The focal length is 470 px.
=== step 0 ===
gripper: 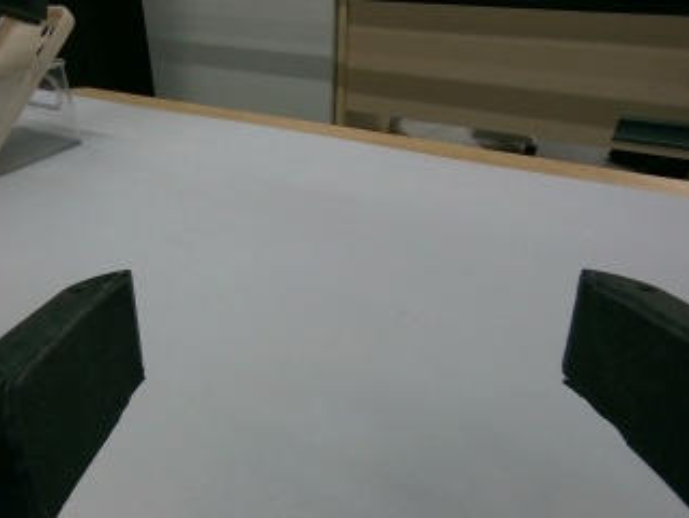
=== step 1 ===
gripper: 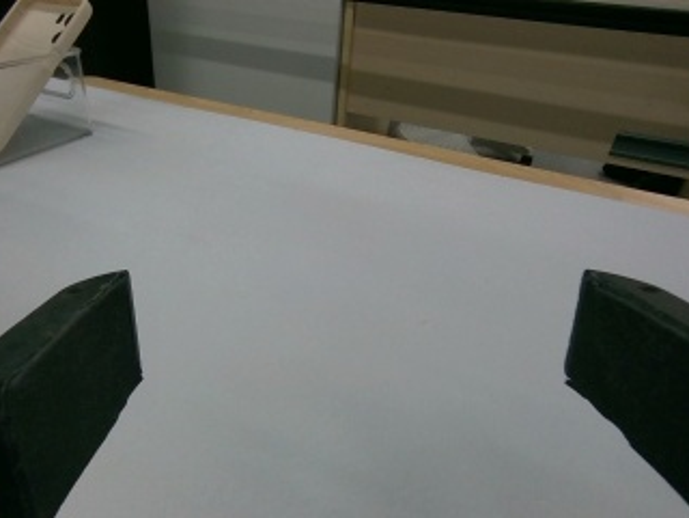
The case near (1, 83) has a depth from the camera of 0.357 m.
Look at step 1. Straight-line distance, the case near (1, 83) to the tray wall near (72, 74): 0.054 m.
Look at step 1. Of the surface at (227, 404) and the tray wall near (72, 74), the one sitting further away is the tray wall near (72, 74).
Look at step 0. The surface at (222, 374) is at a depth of 0.202 m.
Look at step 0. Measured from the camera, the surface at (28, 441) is 0.057 m away.
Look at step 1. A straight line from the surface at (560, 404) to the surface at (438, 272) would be 0.101 m long.
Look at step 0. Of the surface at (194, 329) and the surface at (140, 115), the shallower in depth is the surface at (194, 329).
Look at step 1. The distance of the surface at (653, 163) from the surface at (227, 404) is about 1.456 m.
